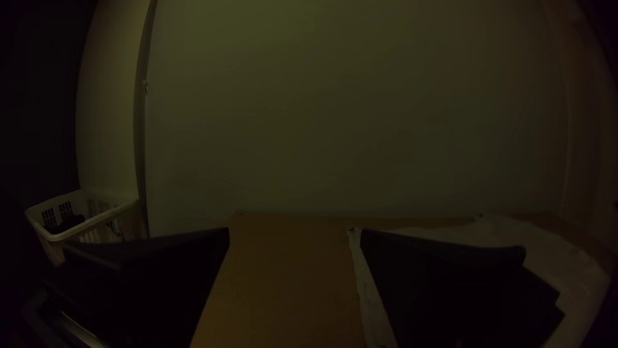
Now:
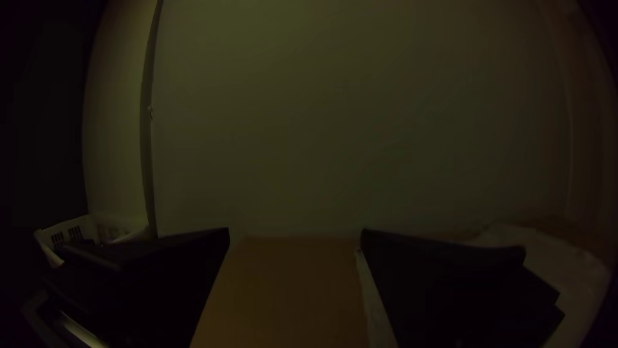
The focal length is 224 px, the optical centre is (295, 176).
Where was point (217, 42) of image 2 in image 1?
[216, 17]
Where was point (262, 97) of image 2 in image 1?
[259, 71]
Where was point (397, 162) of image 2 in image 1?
[393, 143]
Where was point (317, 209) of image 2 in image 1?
[310, 186]
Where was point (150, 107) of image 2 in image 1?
[145, 81]
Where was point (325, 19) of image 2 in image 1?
out of view
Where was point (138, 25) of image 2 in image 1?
[137, 1]
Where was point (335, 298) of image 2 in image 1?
[326, 274]
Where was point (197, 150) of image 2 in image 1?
[191, 123]
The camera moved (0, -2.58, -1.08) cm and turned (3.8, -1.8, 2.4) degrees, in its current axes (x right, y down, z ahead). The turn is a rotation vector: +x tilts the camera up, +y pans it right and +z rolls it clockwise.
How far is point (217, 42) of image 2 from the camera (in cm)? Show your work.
Same point in image 1: (216, 17)
Lens distortion: too large to triangulate
Estimated depth ≈ 58.4 cm
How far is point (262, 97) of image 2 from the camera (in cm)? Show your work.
Same point in image 1: (259, 71)
Lens distortion: too large to triangulate
Estimated depth ≈ 58.4 cm
